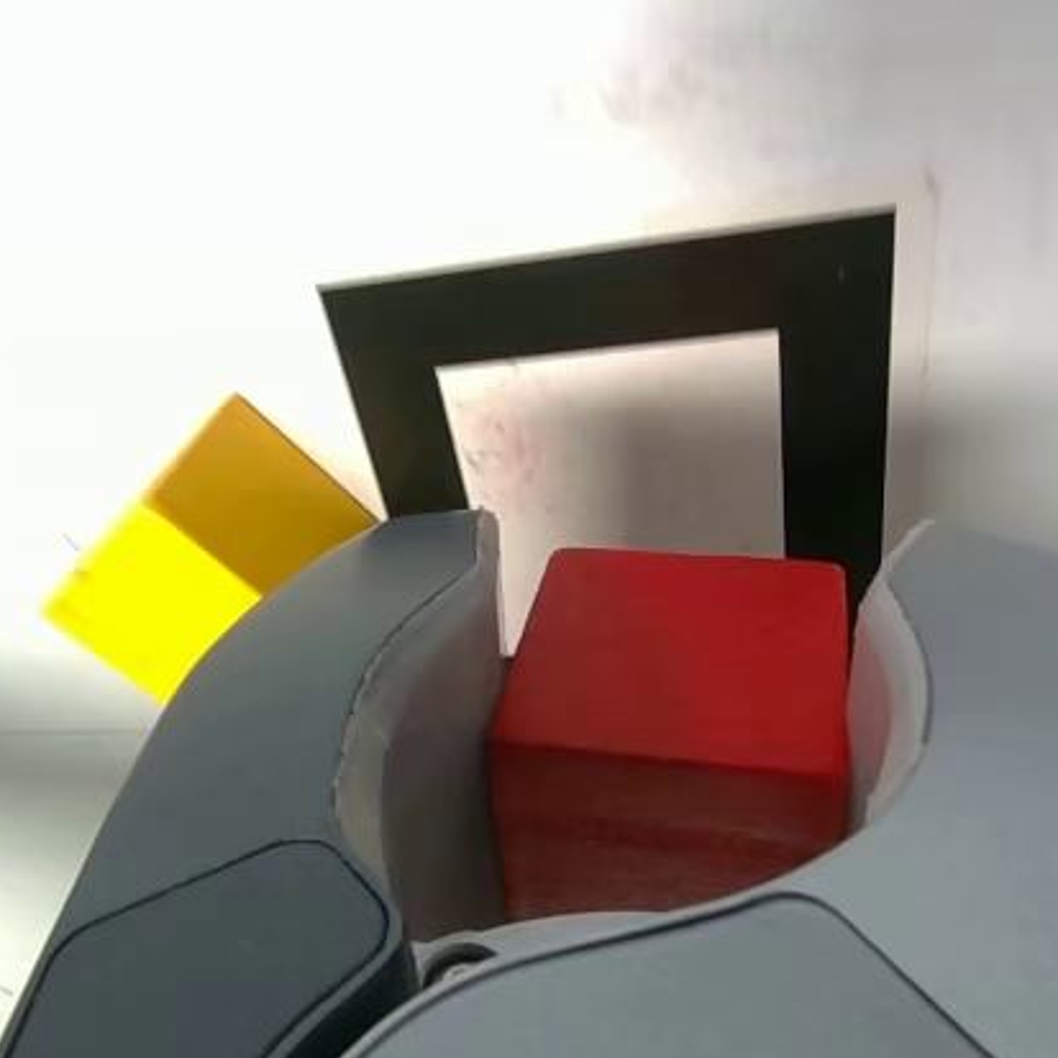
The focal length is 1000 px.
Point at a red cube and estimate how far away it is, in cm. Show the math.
Position in the image: (667, 739)
Endpoints: (490, 733), (844, 733)
Size in pixels = 844 - 490 = 354 px
Physical size: about 3.8 cm
Depth = focal length * physical size / size in pixels = 1000 * 3.8 / 354 = 10.7 cm
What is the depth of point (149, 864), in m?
0.076
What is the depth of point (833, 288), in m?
0.165
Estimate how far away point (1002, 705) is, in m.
0.077
